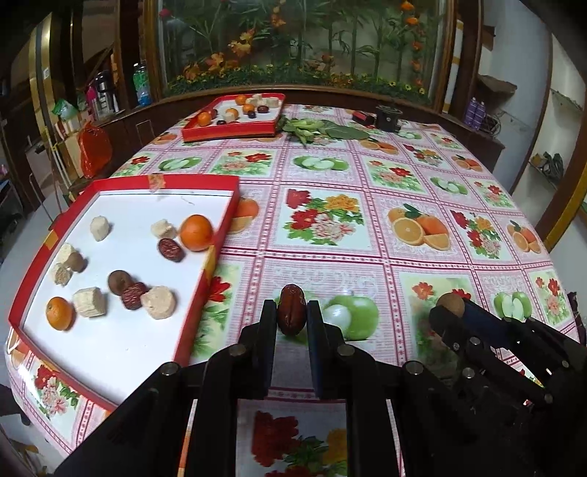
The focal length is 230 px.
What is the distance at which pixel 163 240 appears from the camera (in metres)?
0.192

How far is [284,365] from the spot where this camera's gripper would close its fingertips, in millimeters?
49

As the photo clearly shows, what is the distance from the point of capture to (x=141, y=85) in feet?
2.873

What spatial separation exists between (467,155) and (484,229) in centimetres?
31.2

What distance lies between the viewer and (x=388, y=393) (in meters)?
0.063

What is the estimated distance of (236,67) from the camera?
96.9 cm

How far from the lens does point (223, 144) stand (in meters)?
0.387

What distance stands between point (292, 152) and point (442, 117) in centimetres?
131.8

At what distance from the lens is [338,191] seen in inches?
11.16

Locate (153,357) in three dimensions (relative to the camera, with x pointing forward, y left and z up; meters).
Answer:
(0.132, 0.103, -0.082)

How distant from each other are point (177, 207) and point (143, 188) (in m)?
0.078

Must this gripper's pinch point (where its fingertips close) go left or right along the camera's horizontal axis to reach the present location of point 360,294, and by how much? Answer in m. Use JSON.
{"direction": "right", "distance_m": 0.060}

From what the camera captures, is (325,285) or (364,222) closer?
(325,285)

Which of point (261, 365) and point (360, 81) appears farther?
point (360, 81)

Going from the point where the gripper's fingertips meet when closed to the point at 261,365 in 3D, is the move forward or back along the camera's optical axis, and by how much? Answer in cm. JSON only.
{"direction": "back", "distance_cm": 5.8}

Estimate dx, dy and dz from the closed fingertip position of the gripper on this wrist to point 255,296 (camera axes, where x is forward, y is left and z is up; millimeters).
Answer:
(50, 28, -5)

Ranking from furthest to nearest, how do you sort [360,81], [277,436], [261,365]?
[360,81] > [277,436] > [261,365]

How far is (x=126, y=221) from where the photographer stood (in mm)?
228

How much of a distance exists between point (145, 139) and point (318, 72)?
1.146 meters

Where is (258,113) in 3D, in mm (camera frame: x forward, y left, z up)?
(498, 82, 343)

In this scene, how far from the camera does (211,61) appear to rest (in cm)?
90.5

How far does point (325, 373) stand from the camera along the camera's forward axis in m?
0.070

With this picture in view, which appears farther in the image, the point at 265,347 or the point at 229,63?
the point at 229,63

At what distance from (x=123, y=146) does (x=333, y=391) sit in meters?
1.635

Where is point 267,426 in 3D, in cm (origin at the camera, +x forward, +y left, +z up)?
(11.3, 1.5, -11.5)

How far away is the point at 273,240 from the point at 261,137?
0.282 meters

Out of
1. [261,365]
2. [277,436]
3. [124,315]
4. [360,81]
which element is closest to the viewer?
[261,365]
